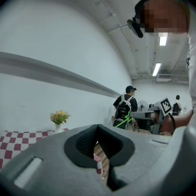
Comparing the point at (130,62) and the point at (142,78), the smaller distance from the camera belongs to the point at (130,62).
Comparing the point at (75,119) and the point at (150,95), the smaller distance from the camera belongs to the point at (75,119).
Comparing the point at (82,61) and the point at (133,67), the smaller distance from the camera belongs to the point at (82,61).
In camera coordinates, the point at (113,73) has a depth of 4.7ft.
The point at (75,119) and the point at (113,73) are 4.5ft apart.
